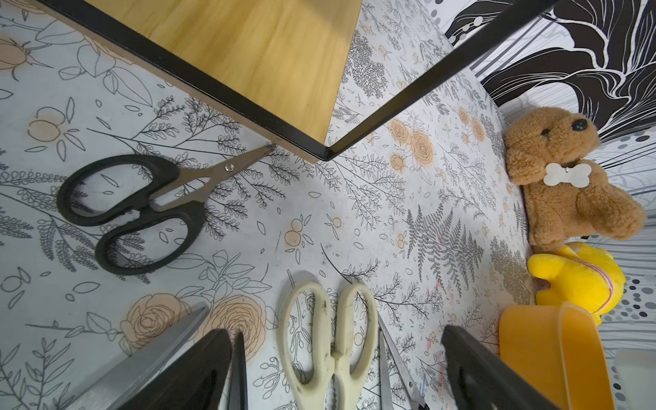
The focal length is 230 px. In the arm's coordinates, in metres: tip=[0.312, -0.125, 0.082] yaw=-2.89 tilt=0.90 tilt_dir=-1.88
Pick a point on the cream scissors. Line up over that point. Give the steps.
Cream scissors: pixel (331, 363)
Where the gripper would land: (270, 312)
Gap right in the image ≈ 0.041 m
Gap up in the image ≈ -0.032 m
Image right, in the arm's axes = (cos(yaw), sin(yaw)) = (cos(-2.89), sin(-2.89)) = (-0.969, -0.249)
Image up, in the arm's axes = (-sin(yaw), cos(yaw)) = (0.249, -0.969)
Move = gap right × image right + gap up × image up = 0.041 × (-0.969, -0.249) + (-0.032) × (0.249, -0.969) = (-0.048, 0.021) m
Target = tip + move = (0.312, -0.125) + (-0.048, 0.021) = (0.264, -0.104) m
Length of the move = √((-0.048)² + 0.021²) = 0.052 m
Already lined up (within 0.02 m)? 0.052 ≥ 0.02, so no
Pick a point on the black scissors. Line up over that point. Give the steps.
Black scissors: pixel (185, 208)
Where the gripper would land: (270, 312)
Gap right in the image ≈ -0.056 m
Gap up in the image ≈ 0.058 m
Image right, in the arm's axes = (cos(yaw), sin(yaw)) = (cos(-2.89), sin(-2.89)) = (-0.969, -0.249)
Image up, in the arm's axes = (-sin(yaw), cos(yaw)) = (0.249, -0.969)
Move = gap right × image right + gap up × image up = -0.056 × (-0.969, -0.249) + 0.058 × (0.249, -0.969) = (0.069, -0.042) m
Target = tip + move = (0.312, -0.125) + (0.069, -0.042) = (0.381, -0.167) m
Length of the move = √(0.069² + (-0.042)²) = 0.081 m
Already lined up (within 0.02 m)? 0.081 ≥ 0.02, so no
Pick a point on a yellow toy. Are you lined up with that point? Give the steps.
Yellow toy: pixel (584, 275)
Where the gripper would land: (270, 312)
Gap right in the image ≈ 0.441 m
Gap up in the image ≈ 0.018 m
Image right, in the arm's axes = (cos(yaw), sin(yaw)) = (cos(-2.89), sin(-2.89)) = (-0.969, -0.249)
Image up, in the arm's axes = (-sin(yaw), cos(yaw)) = (0.249, -0.969)
Move = gap right × image right + gap up × image up = 0.441 × (-0.969, -0.249) + 0.018 × (0.249, -0.969) = (-0.423, -0.127) m
Target = tip + move = (0.312, -0.125) + (-0.423, -0.127) = (-0.111, -0.252) m
Length of the move = √((-0.423)² + (-0.127)²) = 0.442 m
Lined up (within 0.02 m)? 0.442 ≥ 0.02, so no
